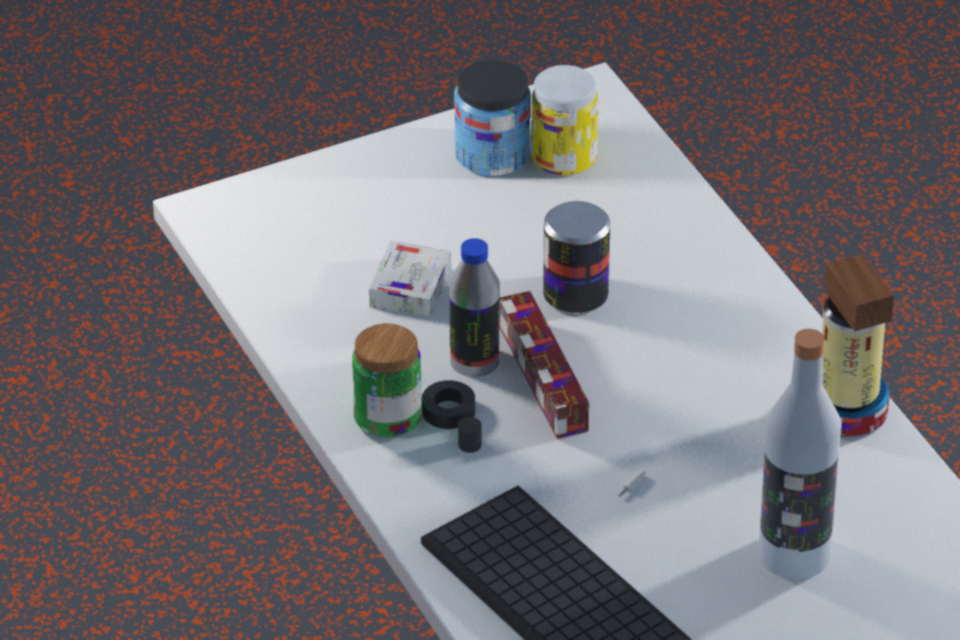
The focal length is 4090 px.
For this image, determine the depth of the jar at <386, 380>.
~14.3 ft
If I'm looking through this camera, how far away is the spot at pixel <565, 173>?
~15.6 ft
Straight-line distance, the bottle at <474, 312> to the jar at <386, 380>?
~0.5 ft
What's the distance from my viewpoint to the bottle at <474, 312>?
~14.5 ft
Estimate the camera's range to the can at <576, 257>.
~14.8 ft
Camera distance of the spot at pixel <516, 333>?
~14.7 ft
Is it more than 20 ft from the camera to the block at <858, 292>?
no
